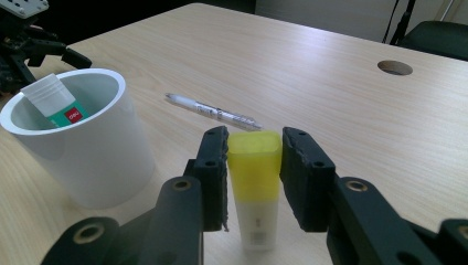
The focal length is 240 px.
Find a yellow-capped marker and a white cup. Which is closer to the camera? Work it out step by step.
Yellow-capped marker: at (254, 182), depth ≈ 10.6 cm
White cup: at (83, 144), depth ≈ 16.6 cm
Depths: 10.6 < 16.6
Answer: yellow-capped marker
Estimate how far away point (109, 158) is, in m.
0.187
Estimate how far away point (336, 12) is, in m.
1.536
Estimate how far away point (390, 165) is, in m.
0.240
